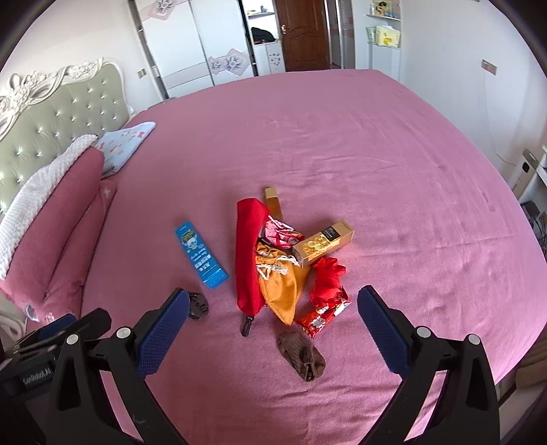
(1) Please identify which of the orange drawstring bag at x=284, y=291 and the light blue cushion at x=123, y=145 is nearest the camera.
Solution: The orange drawstring bag
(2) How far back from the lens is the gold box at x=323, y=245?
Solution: 14.8 inches
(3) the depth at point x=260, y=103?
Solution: 35.2 inches
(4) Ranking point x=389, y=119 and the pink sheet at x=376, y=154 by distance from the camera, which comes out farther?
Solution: Point x=389, y=119
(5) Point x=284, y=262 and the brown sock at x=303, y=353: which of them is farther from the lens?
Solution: Point x=284, y=262
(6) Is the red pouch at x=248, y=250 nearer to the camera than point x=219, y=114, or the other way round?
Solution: The red pouch at x=248, y=250
